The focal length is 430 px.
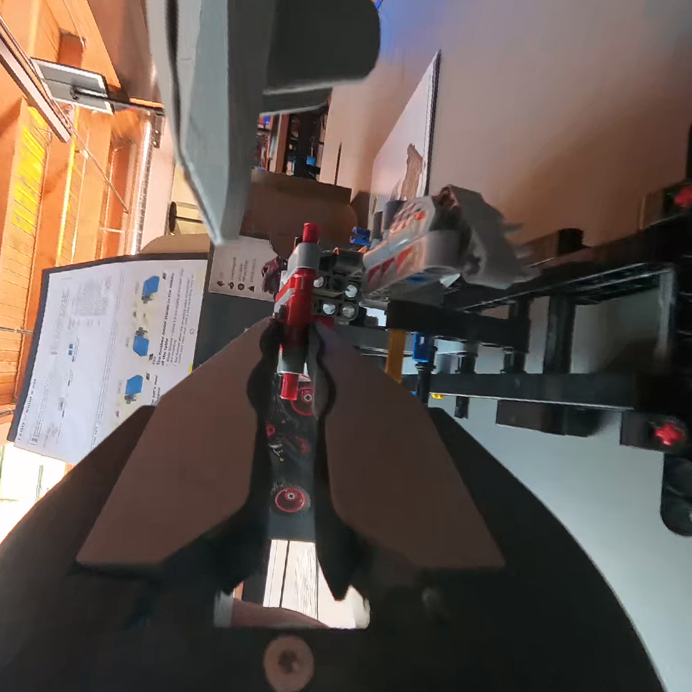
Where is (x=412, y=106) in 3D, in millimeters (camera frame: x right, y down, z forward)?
(45, -176, 335)

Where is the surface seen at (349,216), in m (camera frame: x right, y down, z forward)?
(-0.002, -0.125, 0.431)

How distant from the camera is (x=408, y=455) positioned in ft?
0.275

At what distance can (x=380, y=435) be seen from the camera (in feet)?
0.288

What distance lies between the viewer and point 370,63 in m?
0.129

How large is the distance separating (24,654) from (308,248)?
117 mm

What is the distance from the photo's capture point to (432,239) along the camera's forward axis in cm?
10.4

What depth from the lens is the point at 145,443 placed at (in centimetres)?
7.9

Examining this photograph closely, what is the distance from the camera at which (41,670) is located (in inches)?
1.80

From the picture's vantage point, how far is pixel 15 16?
12.712ft

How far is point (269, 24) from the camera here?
0.100 m

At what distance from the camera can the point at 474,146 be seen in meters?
0.235

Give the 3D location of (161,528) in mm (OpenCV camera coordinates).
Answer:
(-30, 29, 64)

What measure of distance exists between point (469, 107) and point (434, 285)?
170mm
